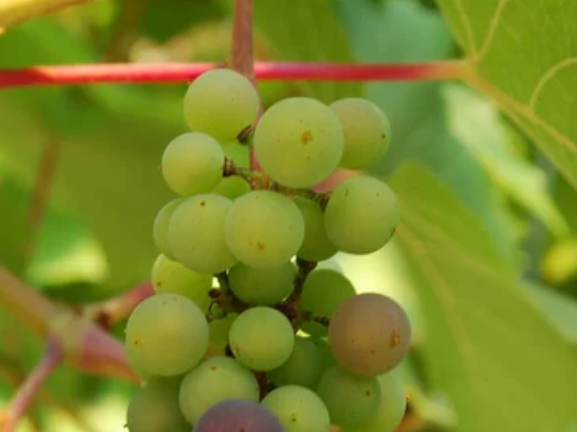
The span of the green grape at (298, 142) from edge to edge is 15 mm.
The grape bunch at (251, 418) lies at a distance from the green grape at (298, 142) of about 47 mm.
